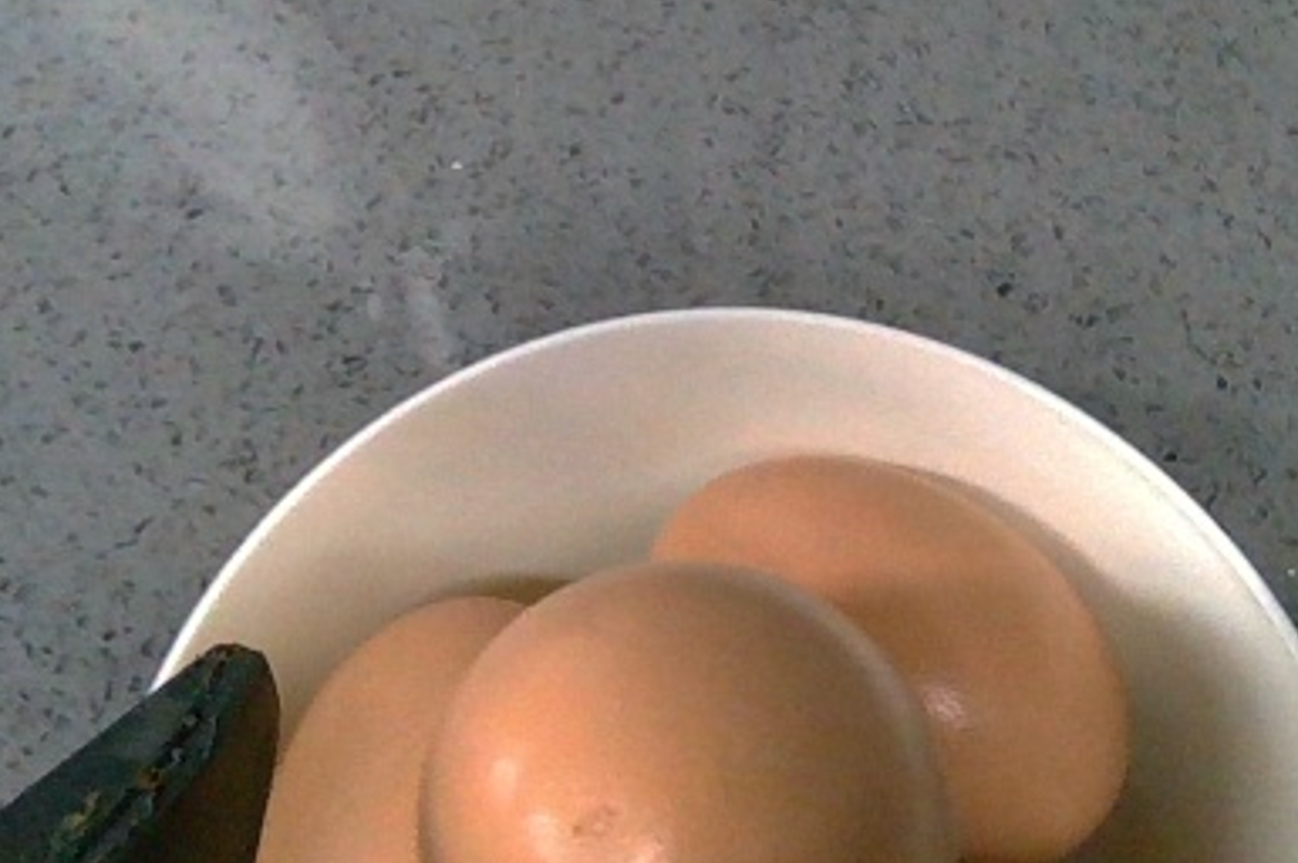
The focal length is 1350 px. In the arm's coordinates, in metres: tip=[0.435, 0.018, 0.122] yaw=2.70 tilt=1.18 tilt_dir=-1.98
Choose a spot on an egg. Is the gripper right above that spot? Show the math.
Egg: at (689, 837)
Where the gripper would land: (785, 685)
Gap right in the picture: about -0.006 m
Gap up in the picture: about -0.014 m
Picture right, in the arm's axes = (cos(yaw), sin(yaw)) = (cos(2.70), sin(2.70)) = (-0.904, 0.427)
Picture up, in the arm's axes = (-sin(yaw), cos(yaw)) = (-0.427, -0.904)
Move = gap right * picture right + gap up * picture up = -0.006 * (-0.904, 0.427) + (-0.014) * (-0.427, -0.904) = (0.011, 0.010) m
Goal = tip + move = (0.435, 0.018) + (0.011, 0.010) = (0.446, 0.028) m
Distance to move = sqrt(0.011^2 + 0.010^2) = 0.015 m
Lined up (within 0.02 m)? 0.015 < 0.02, so yes
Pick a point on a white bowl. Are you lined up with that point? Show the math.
White bowl: at (524, 460)
Where the gripper would land: (785, 685)
Gap right in the picture: about -0.028 m
Gap up in the picture: about 0.043 m
Picture right, in the arm's axes = (cos(yaw), sin(yaw)) = (cos(2.70), sin(2.70)) = (-0.904, 0.427)
Picture up, in the arm's axes = (-sin(yaw), cos(yaw)) = (-0.427, -0.904)
Move = gap right * picture right + gap up * picture up = -0.028 * (-0.904, 0.427) + 0.043 * (-0.427, -0.904) = (0.007, -0.051) m
Goal = tip + move = (0.435, 0.018) + (0.007, -0.051) = (0.442, -0.033) m
Distance to move = sqrt(0.007^2 + (-0.051)^2) = 0.051 m
Lined up (within 0.02 m)? 0.051 >= 0.02, so no
